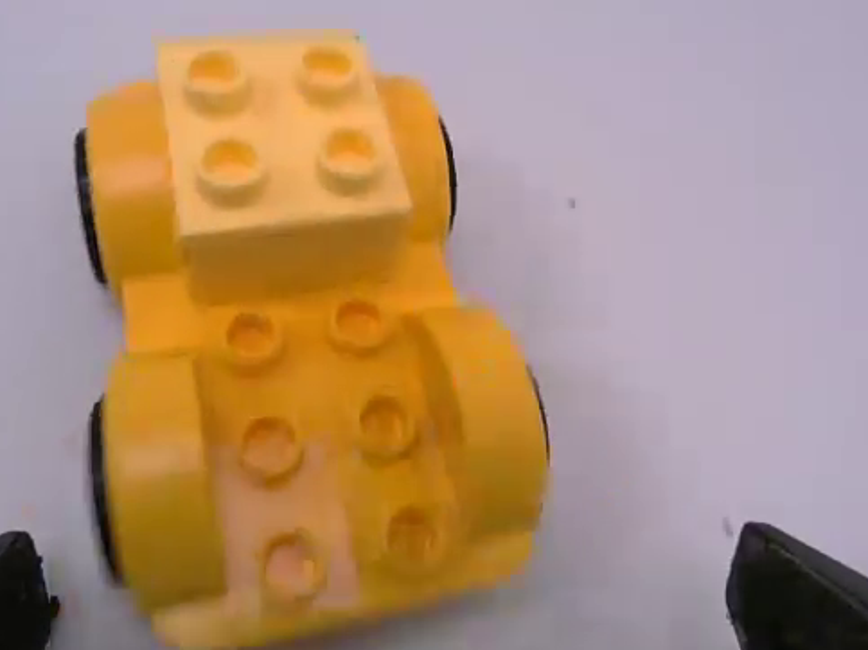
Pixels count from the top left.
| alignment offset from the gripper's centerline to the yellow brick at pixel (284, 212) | 0.01 m left, 0.04 m up |
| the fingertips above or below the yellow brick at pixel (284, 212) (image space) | below |
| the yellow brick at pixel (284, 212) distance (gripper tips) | 0.05 m |
